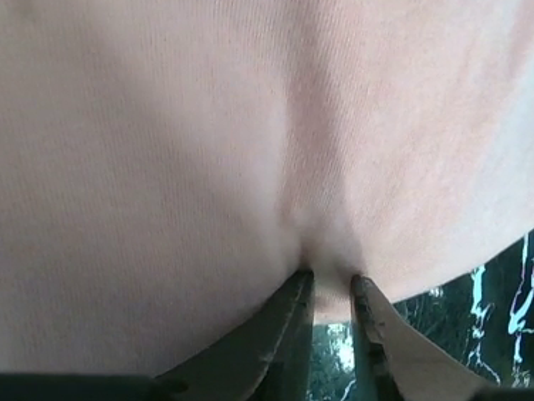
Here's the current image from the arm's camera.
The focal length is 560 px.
Operator: How far back from the lens is the salmon-pink soft fabric t-shirt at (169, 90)? I need it in centimeters.
Robot: That's 11.3 cm.
Operator: Can you confirm the jaws are lined up with the salmon-pink soft fabric t-shirt to within 4.2 cm? Return a boolean.
Robot: false
